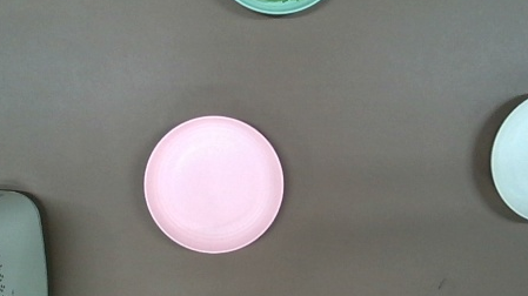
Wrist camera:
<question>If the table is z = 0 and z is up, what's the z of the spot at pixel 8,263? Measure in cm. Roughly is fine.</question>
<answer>12 cm</answer>
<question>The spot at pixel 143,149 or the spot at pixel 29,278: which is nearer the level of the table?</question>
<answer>The spot at pixel 143,149</answer>
